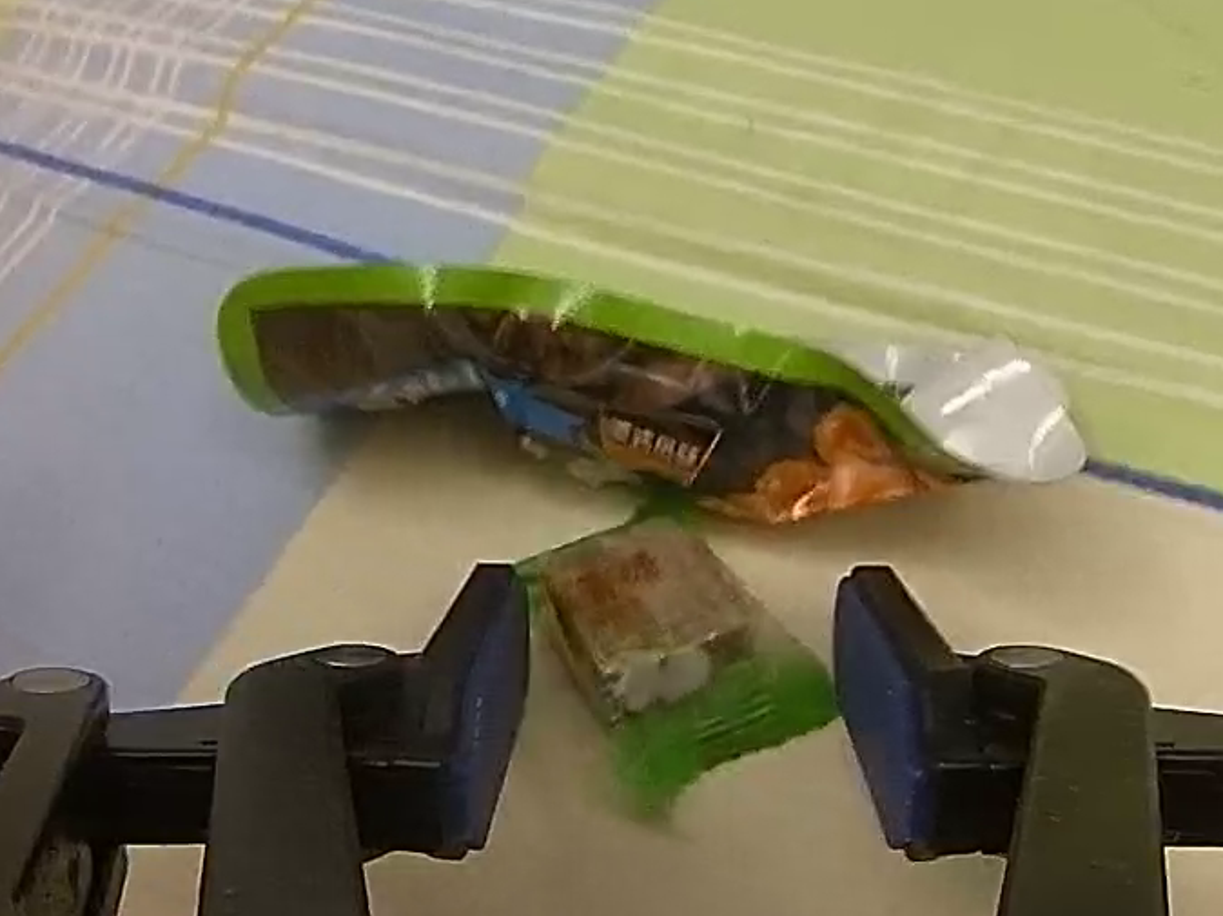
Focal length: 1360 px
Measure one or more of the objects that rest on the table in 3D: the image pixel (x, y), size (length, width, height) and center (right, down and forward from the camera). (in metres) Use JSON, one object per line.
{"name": "green snack wrapper", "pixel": [684, 673], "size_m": [0.032, 0.026, 0.020], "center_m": [0.008, 0.024, 0.164]}
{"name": "green snack wrapper", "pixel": [744, 425], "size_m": [0.109, 0.024, 0.034], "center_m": [0.005, -0.009, 0.180]}

